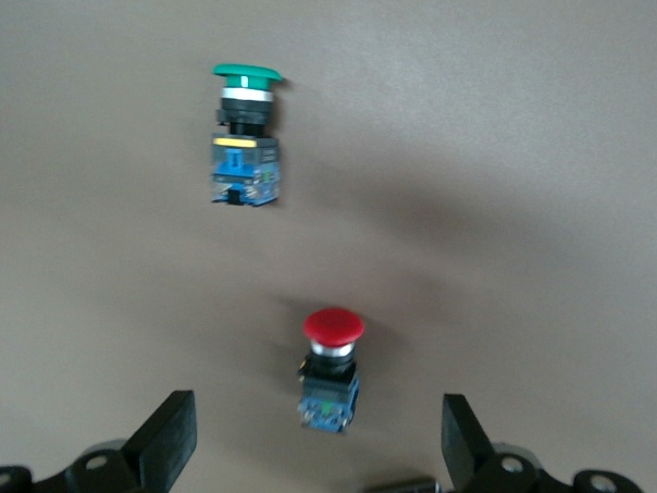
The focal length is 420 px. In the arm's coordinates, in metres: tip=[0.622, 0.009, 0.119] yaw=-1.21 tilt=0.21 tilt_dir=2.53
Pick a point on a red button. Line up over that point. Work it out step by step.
Red button: pixel (334, 325)
Where the gripper would land: (365, 296)
Offset right in the picture ≈ -0.018 m
Offset up in the picture ≈ -0.013 m
Picture right, in the arm's axes = (cos(yaw), sin(yaw)) = (cos(-1.21), sin(-1.21)) = (0.353, -0.936)
Picture up, in the arm's axes = (-sin(yaw), cos(yaw)) = (0.936, 0.353)
Move = offset right × picture right + offset up × picture up = -0.018 × (0.353, -0.936) + (-0.013) × (0.936, 0.353) = (-0.019, 0.012) m
New position = tip + move = (0.622, 0.009) + (-0.019, 0.012) = (0.603, 0.021) m
Length of the move = √((-0.019)² + 0.012²) = 0.022 m
Lined up before moving (within 0.02 m)? 0.022 ≥ 0.02, so no
